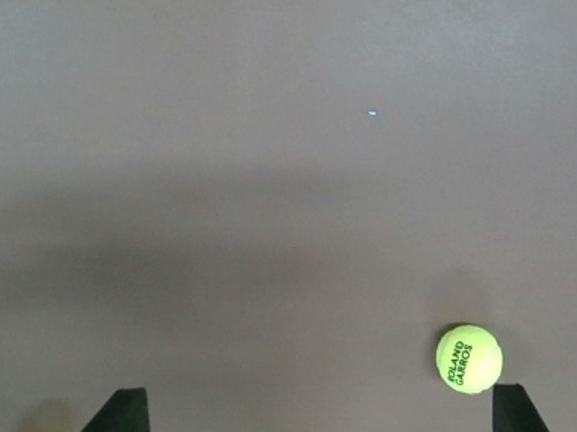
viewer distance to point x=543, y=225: 59.3 centimetres
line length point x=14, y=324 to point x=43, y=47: 30.4 centimetres
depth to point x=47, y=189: 65.2 centimetres
